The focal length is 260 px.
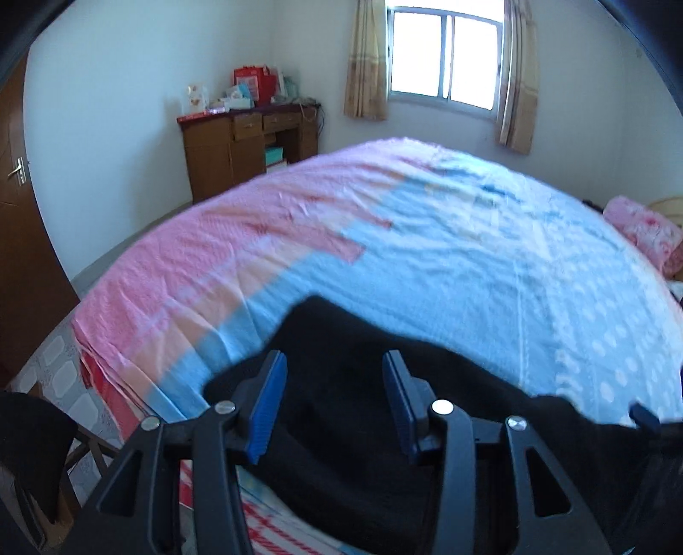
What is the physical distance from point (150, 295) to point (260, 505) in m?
0.223

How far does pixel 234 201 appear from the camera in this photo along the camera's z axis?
0.399 m

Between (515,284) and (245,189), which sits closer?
(515,284)

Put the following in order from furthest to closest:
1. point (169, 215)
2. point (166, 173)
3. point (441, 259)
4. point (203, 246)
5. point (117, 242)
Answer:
point (169, 215) > point (166, 173) > point (117, 242) > point (441, 259) > point (203, 246)

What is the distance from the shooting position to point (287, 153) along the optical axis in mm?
2096

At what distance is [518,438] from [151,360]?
0.229 metres

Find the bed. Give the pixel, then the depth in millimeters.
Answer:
(427, 265), 305 millimeters

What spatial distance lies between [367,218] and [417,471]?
0.342 metres

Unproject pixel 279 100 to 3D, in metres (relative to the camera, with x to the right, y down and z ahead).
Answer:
(-0.484, -1.714, 1.842)

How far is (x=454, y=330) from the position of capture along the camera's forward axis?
22.5cm

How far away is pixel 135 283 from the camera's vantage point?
0.240 metres

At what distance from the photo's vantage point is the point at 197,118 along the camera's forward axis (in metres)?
1.340

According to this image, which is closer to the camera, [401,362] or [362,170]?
[401,362]

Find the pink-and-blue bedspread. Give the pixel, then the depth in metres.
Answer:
[490,278], 0.300 metres

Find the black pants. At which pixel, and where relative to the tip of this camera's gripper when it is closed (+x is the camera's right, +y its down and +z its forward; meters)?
(363,410), offset (0.018, 0.035, 0.011)

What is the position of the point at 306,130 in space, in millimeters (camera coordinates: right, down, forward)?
(-244, -1446, 2015)

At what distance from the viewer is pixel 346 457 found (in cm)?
12.4

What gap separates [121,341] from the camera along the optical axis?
0.588ft

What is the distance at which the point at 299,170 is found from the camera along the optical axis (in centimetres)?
52.0

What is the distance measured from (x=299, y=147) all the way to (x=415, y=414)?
2388 mm
